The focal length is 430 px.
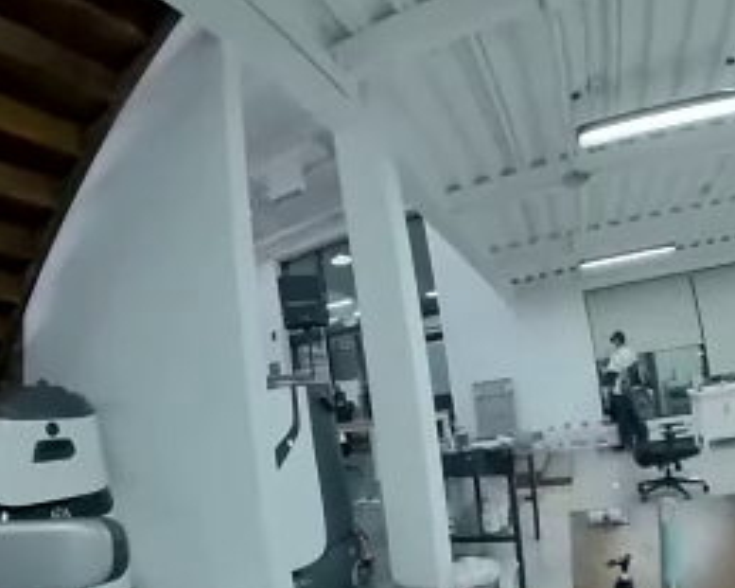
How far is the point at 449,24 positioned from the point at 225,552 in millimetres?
2269

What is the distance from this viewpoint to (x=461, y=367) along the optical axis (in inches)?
273.20

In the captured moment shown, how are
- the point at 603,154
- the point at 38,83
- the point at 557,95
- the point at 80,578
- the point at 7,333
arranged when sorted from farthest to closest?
1. the point at 603,154
2. the point at 557,95
3. the point at 7,333
4. the point at 38,83
5. the point at 80,578

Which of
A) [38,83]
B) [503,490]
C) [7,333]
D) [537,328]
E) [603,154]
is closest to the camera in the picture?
[38,83]

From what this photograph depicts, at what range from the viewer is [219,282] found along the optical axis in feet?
4.463

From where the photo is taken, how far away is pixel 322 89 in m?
1.991

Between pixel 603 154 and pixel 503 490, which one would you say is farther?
pixel 603 154

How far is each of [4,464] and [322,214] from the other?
804.8cm

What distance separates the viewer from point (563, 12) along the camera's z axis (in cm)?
195.8

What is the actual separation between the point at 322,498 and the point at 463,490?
70.70 inches

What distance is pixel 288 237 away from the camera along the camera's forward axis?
912.4 centimetres

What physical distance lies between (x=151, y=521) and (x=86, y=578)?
1.626 metres

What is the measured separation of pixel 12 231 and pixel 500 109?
2.807 meters

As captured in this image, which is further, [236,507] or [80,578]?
[236,507]

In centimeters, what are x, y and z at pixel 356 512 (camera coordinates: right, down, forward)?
(-8.1, 183.7, 329.3)

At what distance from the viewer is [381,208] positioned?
212.1 centimetres

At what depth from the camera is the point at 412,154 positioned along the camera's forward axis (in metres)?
2.909

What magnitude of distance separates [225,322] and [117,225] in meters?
0.849

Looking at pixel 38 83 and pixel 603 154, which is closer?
pixel 38 83

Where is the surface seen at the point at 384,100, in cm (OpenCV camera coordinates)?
(10.5, -112.5, 247.5)

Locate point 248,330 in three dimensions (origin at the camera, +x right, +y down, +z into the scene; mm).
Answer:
(-375, 109, 1313)

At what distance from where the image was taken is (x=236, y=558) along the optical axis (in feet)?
3.770

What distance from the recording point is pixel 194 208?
148.5 cm
